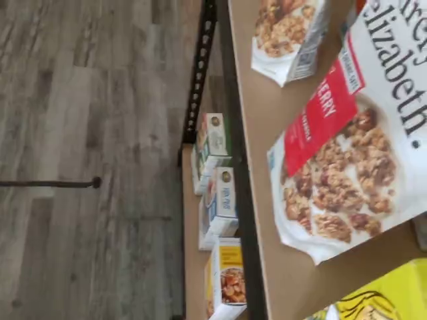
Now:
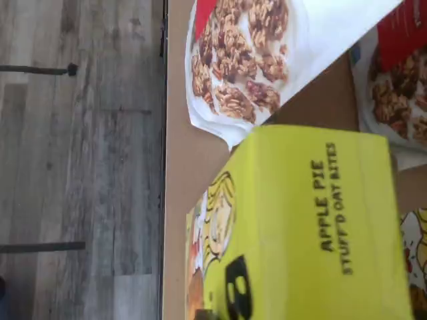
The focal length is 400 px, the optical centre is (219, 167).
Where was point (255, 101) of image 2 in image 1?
[354, 226]
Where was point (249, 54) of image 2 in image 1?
[356, 193]
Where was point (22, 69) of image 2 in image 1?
[49, 184]
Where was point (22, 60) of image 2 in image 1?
[49, 175]
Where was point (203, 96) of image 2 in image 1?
[299, 220]
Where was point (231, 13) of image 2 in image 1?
[336, 162]
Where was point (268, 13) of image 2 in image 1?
[376, 167]
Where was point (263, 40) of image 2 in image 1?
[371, 184]
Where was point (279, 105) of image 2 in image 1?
[380, 230]
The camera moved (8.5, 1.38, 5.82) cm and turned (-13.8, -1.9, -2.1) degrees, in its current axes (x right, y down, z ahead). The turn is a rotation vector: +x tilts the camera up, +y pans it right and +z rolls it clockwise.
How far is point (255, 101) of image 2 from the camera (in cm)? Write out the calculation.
Match in image 1: (354, 226)
Lens distortion: small
Corrected for the turn = (354, 226) rotated by (13.8, 1.9, 2.1) degrees = (367, 134)
Parallax in x = 367 - 255 = 112 px
Pixels from centre = 367 - 219 = 148 px
Depth = (focal length × move right - pixels from centre × move ahead) / parallax = (400 × 8.5 - 148 × 5.82) / 112 = (3400 - 861.36) / 112 = 2538.64 / 112 = 22.7 cm
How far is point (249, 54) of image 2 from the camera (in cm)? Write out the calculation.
Match in image 1: (356, 193)
Lens distortion: small
Corrected for the turn = (356, 193) rotated by (13.8, 1.9, 2.1) degrees = (374, 101)
Parallax in x = 374 - 249 = 125 px
Pixels from centre = 374 - 219 = 155 px
Depth = (focal length × move right - pixels from centre × move ahead) / parallax = (400 × 8.5 - 155 × 5.82) / 125 = (3400 - 902.1) / 125 = 2497.9 / 125 = 20.0 cm
